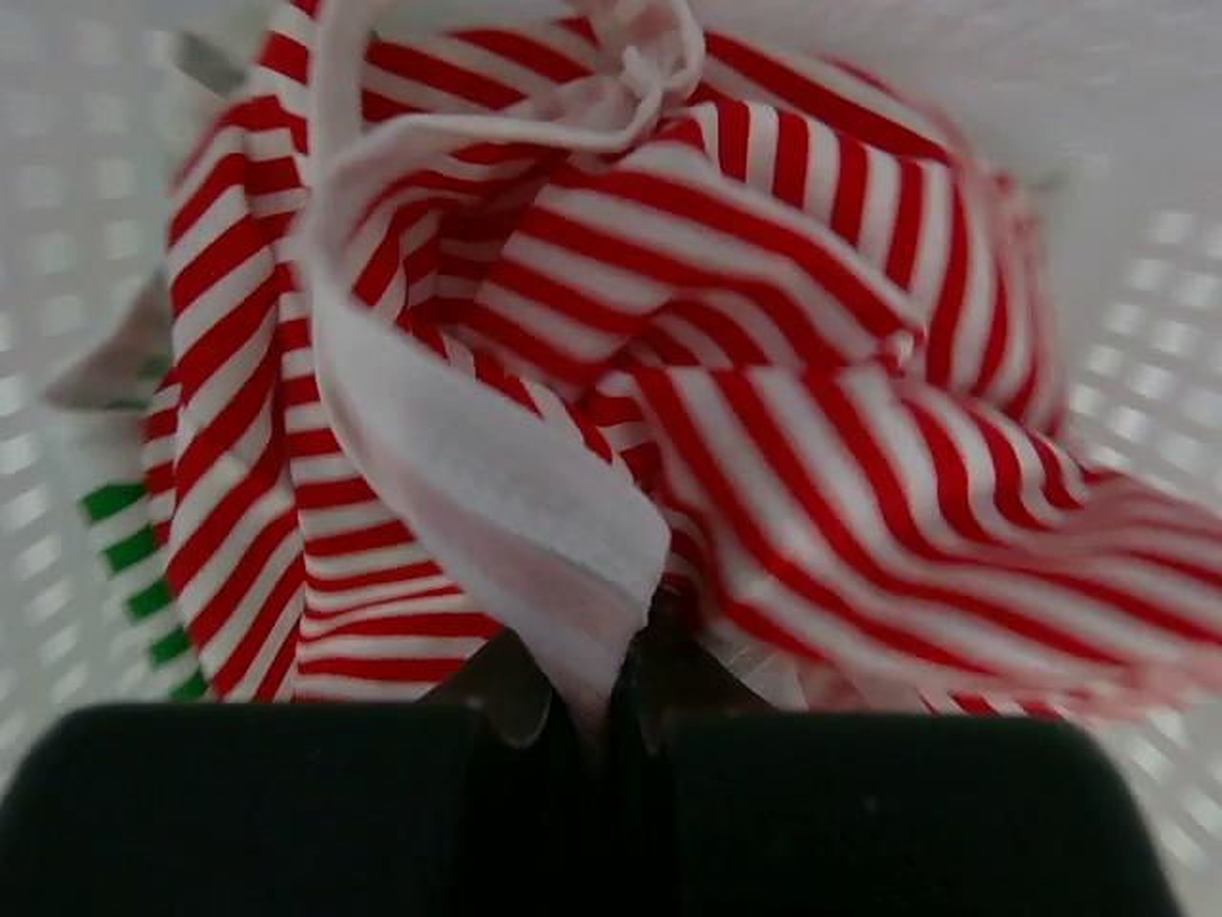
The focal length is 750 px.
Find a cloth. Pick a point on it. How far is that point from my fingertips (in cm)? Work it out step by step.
Where the fingertips would meet: at (604, 562), depth ≈ 14.9 cm
Cloth: at (728, 268), depth ≈ 12.9 cm
Forward = object depth − fingertip depth = 12.9 − 14.9 = -2.0 cm
Right of the fingertips ≈ 2.2 cm
Down from the fingertips ≈ -5.3 cm
Straight-line distance = √(forward² + right² + down²) = √((-2.0)² + 2.2² + (-5.3)²) = 6.1 cm
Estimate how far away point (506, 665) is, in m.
0.086
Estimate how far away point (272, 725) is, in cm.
3.3
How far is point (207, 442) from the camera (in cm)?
14.3
